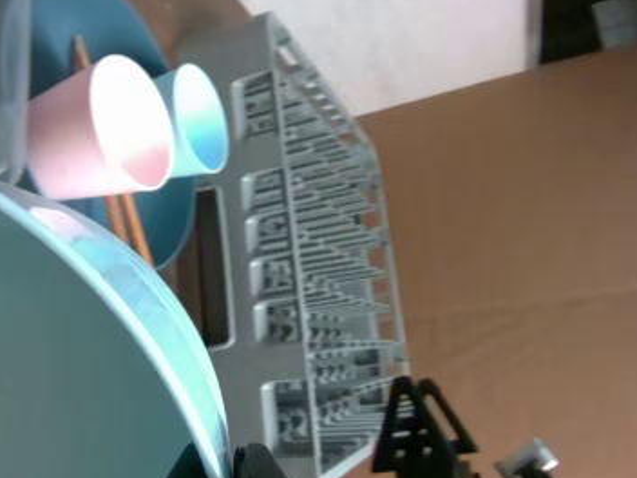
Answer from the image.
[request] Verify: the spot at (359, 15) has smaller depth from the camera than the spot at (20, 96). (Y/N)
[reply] N.
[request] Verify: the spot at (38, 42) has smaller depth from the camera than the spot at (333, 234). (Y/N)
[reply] Y.
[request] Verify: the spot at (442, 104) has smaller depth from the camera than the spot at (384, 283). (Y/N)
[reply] N.
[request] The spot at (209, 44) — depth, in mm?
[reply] It's about 583 mm away.
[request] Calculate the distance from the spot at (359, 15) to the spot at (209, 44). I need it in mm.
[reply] Estimated: 355 mm.
